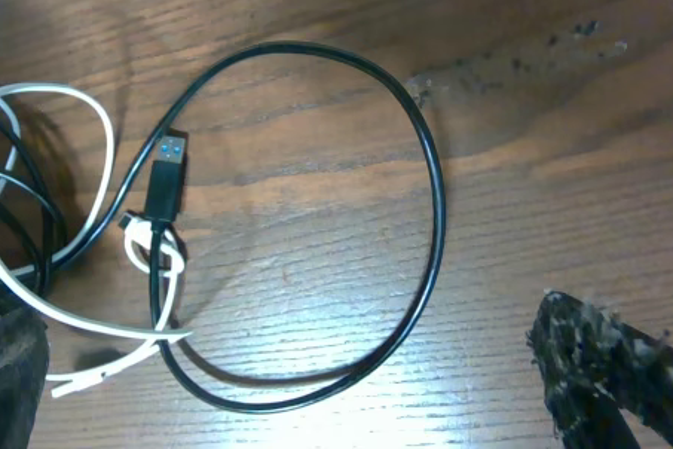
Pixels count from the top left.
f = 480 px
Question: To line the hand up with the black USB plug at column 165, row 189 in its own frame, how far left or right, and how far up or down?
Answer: Left by 5.3 centimetres, then down by 2.7 centimetres.

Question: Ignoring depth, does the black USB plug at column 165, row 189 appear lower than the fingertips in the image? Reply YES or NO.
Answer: NO.

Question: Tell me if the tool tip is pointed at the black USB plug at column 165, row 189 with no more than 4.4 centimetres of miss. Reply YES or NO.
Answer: NO.

